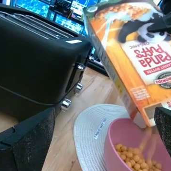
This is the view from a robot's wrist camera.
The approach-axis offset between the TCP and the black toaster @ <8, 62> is 0.147 metres.
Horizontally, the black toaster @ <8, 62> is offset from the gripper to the left.
